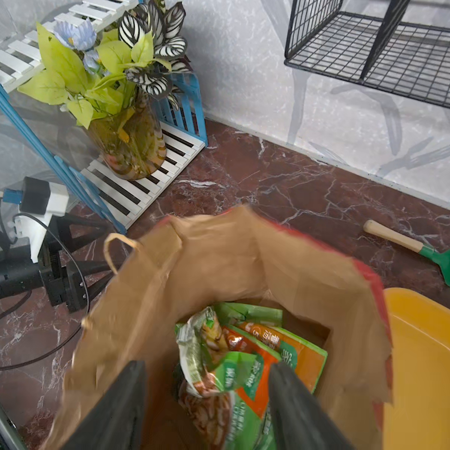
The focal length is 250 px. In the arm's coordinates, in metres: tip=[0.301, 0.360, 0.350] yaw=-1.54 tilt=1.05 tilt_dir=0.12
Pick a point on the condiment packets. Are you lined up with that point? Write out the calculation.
Condiment packets: at (247, 374)
Spot straight below the gripper: (235, 390)
Error right in the picture ≈ 0.012 m
Error up in the picture ≈ 0.014 m
Picture right, in the arm's axes = (cos(yaw), sin(yaw)) = (cos(-1.54), sin(-1.54)) = (0.031, -1.000)
Picture up, in the arm's axes = (-sin(yaw), cos(yaw)) = (1.000, 0.031)
Move = error right * picture right + error up * picture up = 0.012 * (0.031, -1.000) + 0.014 * (1.000, 0.031) = (0.014, -0.012) m
Goal = tip + move = (0.301, 0.360) + (0.014, -0.012) = (0.315, 0.348) m
Distance to move = sqrt(0.014^2 + (-0.012)^2) = 0.018 m
Lined up (within 0.02 m)? 0.018 < 0.02, so yes
